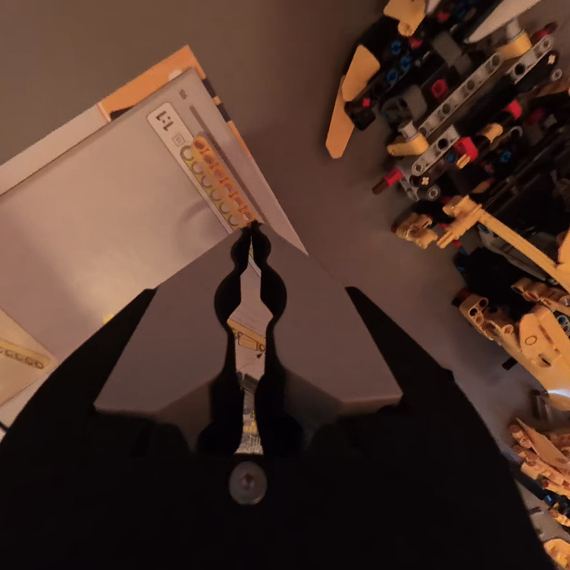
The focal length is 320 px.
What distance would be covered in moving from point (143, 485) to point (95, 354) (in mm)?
35

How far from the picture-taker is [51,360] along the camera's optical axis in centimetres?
16.8

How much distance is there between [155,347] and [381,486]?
0.173 ft

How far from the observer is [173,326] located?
0.08 metres

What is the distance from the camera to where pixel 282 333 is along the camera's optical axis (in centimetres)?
8.3

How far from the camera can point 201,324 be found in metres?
0.08

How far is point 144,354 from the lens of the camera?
7.4 centimetres

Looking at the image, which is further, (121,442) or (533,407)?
(533,407)

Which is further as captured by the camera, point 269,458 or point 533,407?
point 533,407

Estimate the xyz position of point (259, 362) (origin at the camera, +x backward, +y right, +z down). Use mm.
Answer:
(-196, -17, 45)

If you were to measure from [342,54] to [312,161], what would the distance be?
0.173 feet

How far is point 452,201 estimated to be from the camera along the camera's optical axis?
159mm

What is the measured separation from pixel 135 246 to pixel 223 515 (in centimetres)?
14.1

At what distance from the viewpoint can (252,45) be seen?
0.468 feet

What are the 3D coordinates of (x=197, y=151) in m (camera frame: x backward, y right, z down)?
(-0.151, -0.044, -0.067)

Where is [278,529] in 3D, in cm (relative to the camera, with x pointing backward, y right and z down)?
(-4.8, -0.1, 3.4)

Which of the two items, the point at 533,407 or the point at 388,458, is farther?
the point at 533,407

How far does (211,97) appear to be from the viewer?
0.15m

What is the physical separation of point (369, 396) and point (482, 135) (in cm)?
15.6

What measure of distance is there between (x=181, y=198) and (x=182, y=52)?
0.07 metres

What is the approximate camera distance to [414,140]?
15.3 cm
